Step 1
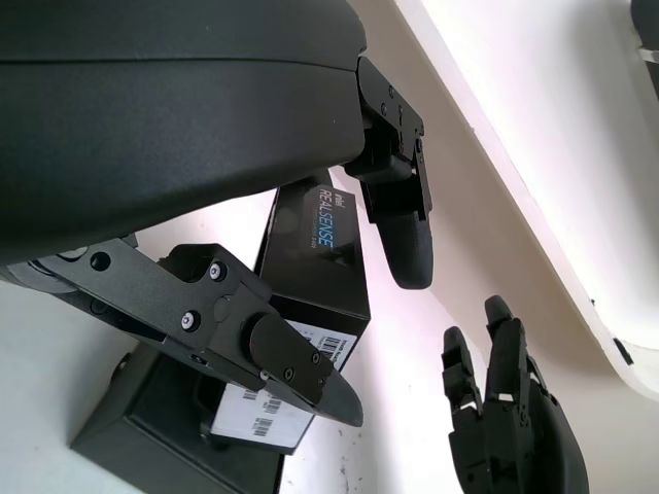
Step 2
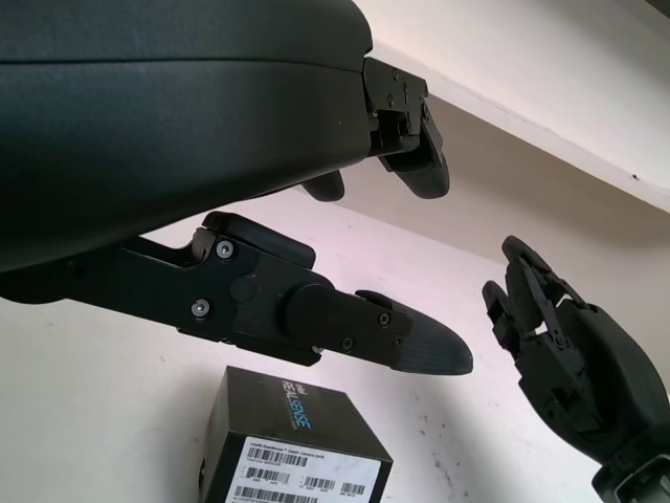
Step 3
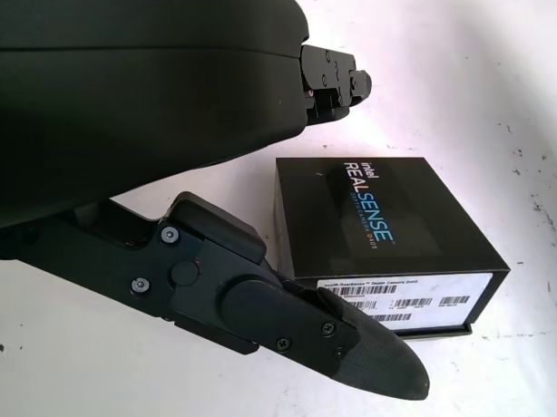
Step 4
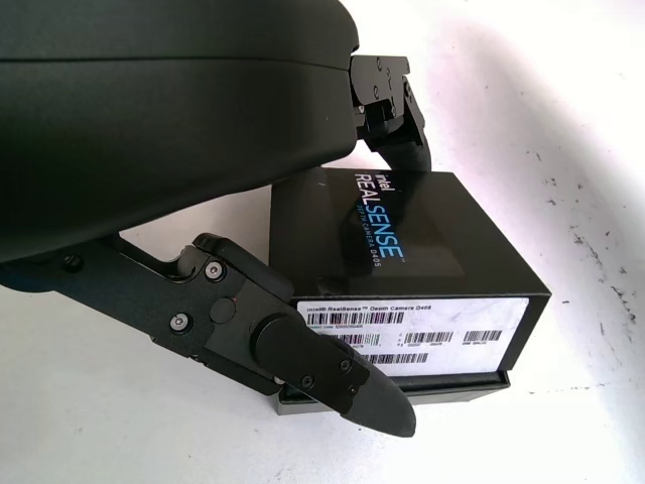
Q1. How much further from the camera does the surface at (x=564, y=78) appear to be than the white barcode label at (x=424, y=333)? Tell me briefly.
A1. The surface at (x=564, y=78) sits 206 mm further back.

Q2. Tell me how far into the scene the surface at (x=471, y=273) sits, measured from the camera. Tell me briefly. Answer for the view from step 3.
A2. It's roughly 150 mm from the lens.

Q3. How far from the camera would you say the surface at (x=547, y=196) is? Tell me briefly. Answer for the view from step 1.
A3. Looks like 824 mm.

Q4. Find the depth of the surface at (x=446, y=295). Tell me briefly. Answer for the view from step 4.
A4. 128 mm.

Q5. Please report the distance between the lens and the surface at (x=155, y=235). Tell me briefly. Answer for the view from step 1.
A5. About 273 mm.

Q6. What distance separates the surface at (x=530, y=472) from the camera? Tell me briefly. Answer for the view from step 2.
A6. Estimated at 367 mm.

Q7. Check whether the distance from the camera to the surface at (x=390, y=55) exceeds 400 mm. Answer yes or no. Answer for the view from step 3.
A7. no

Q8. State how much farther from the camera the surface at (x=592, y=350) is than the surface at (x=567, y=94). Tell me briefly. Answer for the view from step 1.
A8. It's 188 mm farther away.

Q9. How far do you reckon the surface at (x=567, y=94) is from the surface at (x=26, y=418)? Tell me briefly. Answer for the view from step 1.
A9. I get 879 mm.

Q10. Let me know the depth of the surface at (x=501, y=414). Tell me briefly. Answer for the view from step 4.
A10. 183 mm, roughly.

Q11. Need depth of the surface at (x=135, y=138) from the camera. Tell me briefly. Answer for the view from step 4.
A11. It's roughly 52 mm from the lens.

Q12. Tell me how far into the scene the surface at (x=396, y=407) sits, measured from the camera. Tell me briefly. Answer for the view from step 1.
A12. Approximately 452 mm.

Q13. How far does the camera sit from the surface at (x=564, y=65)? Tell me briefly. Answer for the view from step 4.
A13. Looks like 350 mm.

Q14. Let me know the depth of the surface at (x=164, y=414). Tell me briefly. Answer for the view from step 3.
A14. The camera is 187 mm from the surface at (x=164, y=414).

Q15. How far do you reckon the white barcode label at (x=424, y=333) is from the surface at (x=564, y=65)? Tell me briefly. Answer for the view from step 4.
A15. About 339 mm, straight-line.

